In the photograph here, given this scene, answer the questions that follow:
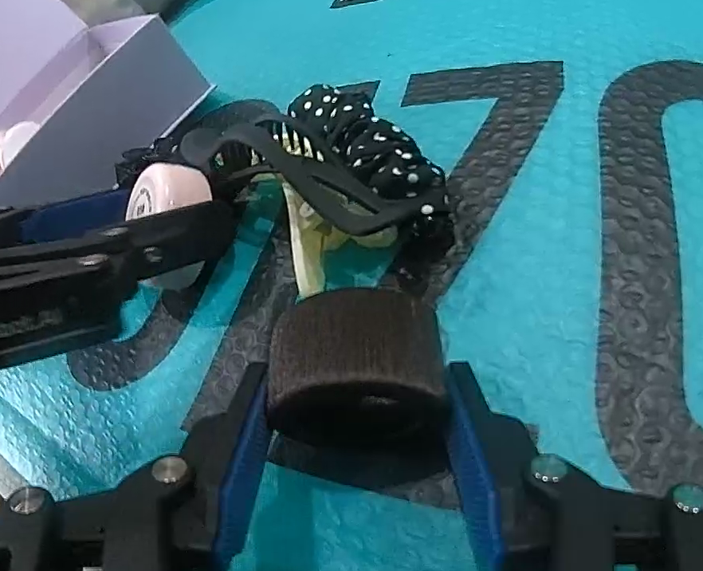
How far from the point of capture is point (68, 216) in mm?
182

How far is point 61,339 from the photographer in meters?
0.104

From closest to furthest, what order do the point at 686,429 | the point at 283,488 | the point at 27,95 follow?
the point at 686,429 < the point at 283,488 < the point at 27,95

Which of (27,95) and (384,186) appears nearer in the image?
(384,186)

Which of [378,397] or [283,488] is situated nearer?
[378,397]

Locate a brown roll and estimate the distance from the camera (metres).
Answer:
(357, 366), 0.100 metres

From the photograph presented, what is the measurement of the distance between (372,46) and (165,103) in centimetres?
12.0

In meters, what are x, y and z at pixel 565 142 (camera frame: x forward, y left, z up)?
(0.158, -0.076, 0.050)

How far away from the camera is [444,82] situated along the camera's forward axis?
0.657 ft

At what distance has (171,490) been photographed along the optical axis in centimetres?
7.3

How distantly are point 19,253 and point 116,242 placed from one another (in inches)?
1.22

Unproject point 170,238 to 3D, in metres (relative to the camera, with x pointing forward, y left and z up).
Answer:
(0.146, 0.057, 0.014)

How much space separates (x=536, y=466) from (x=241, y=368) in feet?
0.361

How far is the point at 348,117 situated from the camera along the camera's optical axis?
0.559 ft

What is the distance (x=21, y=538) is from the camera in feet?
0.183

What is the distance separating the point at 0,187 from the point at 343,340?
215 mm

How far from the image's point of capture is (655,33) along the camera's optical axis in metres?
0.167

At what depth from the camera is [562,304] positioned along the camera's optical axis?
0.425ft
